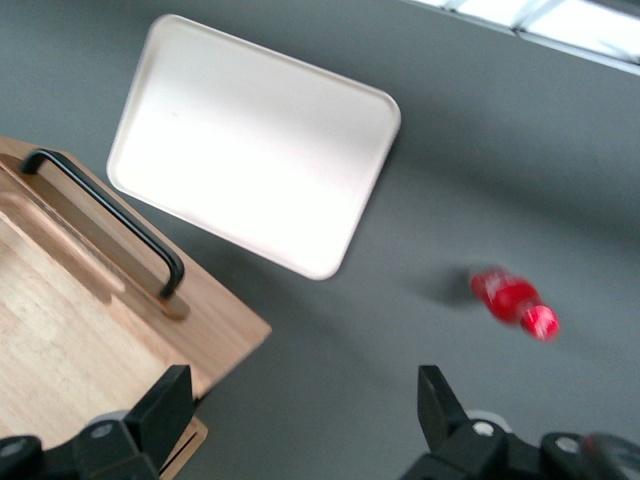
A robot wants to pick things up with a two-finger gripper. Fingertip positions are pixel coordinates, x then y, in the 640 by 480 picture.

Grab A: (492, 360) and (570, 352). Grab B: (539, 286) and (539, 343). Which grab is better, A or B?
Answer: B

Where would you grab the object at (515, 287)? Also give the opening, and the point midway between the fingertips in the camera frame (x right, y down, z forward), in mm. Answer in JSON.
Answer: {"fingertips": [[492, 323], [568, 304]], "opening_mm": 73, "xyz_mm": [202, 73, 378]}

